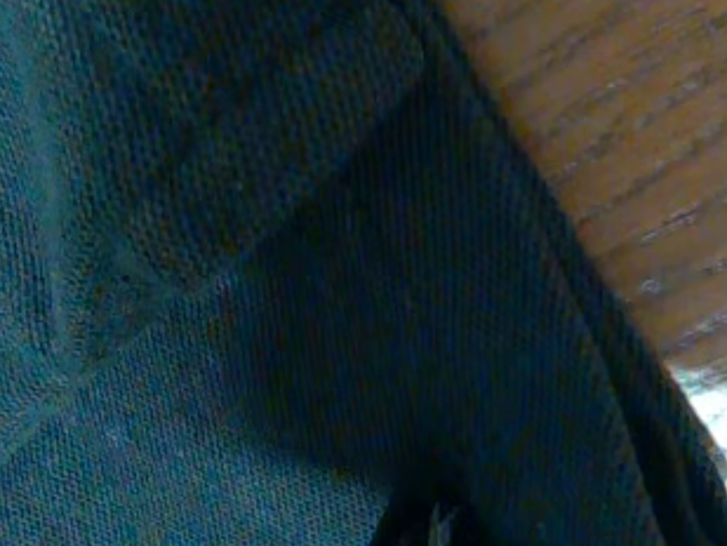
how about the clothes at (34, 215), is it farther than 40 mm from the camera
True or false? True.
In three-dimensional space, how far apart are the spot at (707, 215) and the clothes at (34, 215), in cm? approx 7.5 cm
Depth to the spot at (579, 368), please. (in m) Estimated at 0.080 m.
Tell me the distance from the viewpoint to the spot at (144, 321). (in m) It's about 0.093 m away.
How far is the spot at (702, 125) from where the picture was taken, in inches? Estimated at 2.7 in.
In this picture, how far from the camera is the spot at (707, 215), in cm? About 7.2 cm.
